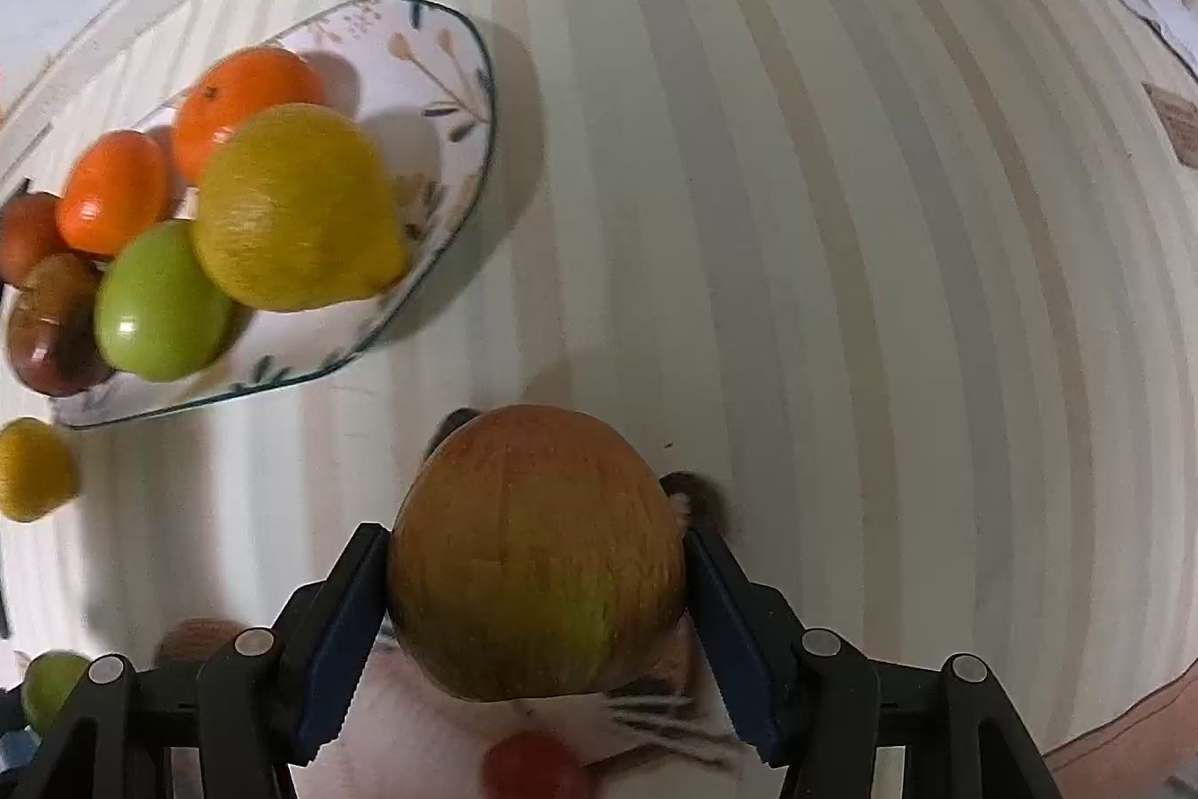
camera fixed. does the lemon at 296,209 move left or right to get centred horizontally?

Right.

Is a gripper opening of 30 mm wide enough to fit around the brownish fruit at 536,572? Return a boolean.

False

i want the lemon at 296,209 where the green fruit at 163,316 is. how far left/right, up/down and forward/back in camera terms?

Left by 61 mm / down by 22 mm / forward by 23 mm.

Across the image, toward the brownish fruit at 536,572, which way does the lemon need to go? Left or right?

Right.

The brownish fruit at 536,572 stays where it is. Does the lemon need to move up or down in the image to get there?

Down.

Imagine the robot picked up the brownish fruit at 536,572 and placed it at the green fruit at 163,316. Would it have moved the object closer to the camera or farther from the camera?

Farther.

